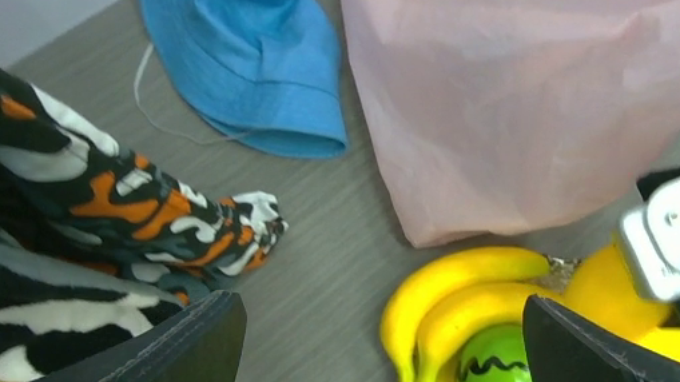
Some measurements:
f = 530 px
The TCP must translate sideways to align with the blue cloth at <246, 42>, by fourteen centimetres left.
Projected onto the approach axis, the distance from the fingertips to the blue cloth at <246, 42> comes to forty centimetres.
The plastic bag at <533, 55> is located twenty-four centimetres from the end effector's fingertips.
